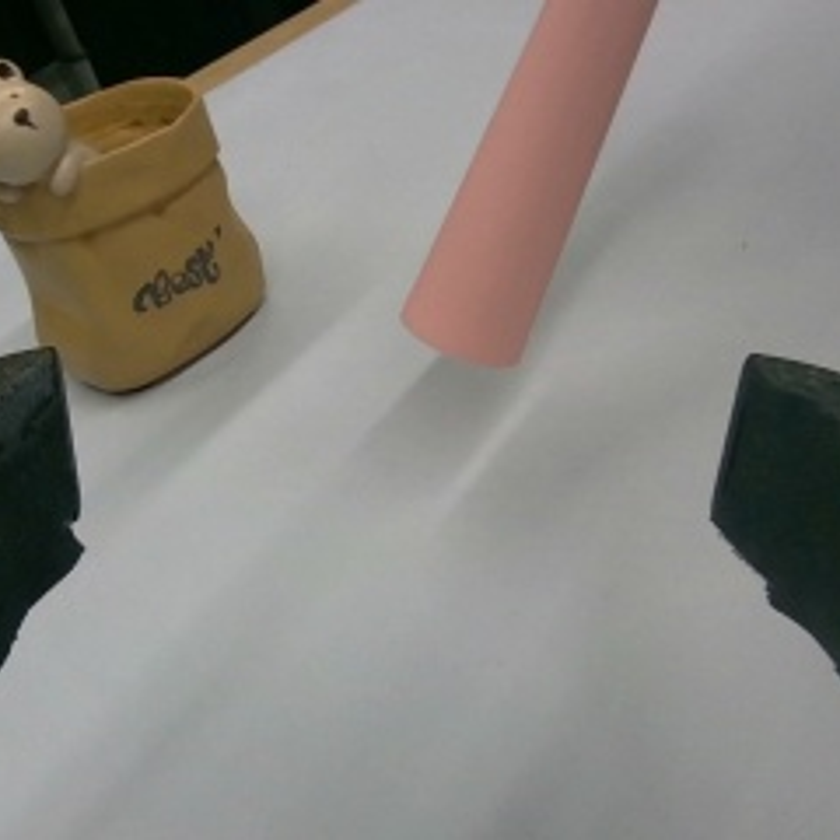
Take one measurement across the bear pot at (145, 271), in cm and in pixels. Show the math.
Physical size ≈ 9.3 cm
Edges: (47, 93), (200, 356)
Apparent size = √((200 − 47)² + (356 − 93)²) = 304 px
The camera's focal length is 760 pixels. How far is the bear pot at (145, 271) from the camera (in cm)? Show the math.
Distance = focal length × physical size ÷ apparent size = 760 × 9.3 ÷ 304 = 23.3 cm
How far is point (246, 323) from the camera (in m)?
0.282
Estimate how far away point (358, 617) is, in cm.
18.0
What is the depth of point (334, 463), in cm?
21.9
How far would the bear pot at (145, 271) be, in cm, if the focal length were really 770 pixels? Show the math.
Distance = focal length × physical size ÷ apparent size = 770 × 9.3 ÷ 304 = 23.6 cm
